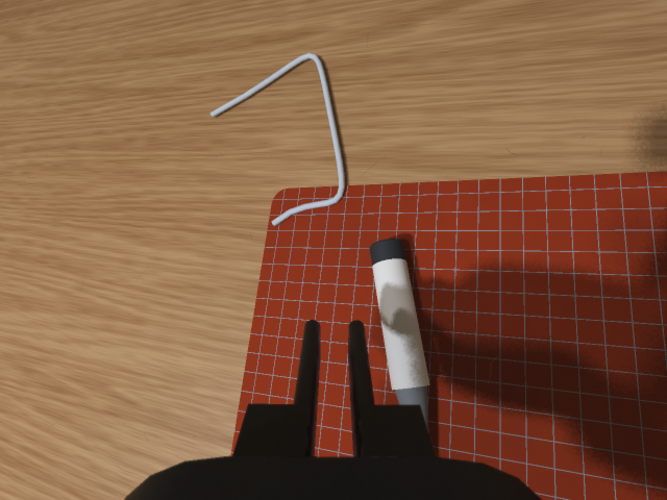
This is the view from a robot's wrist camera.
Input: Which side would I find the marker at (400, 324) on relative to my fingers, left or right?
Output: right
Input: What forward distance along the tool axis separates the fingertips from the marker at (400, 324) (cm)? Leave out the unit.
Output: 3.2
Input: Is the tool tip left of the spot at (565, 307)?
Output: Yes
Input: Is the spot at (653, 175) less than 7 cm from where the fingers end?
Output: No
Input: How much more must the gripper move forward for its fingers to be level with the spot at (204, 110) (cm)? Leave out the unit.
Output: 18.4
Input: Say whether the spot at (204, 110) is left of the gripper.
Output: Yes
